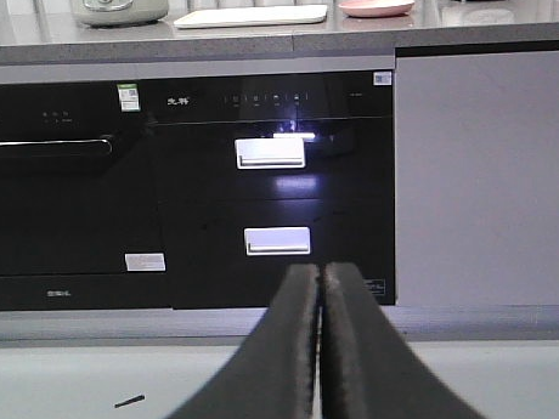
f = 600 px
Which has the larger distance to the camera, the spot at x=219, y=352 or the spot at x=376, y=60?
The spot at x=219, y=352.
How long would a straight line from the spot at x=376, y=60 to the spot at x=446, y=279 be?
0.60 m.
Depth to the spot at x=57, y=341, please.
1.76 m.
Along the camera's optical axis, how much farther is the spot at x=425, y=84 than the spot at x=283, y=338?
1.23 m.
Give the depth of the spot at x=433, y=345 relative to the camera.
1.59 m.
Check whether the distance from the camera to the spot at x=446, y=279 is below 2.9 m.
Yep.
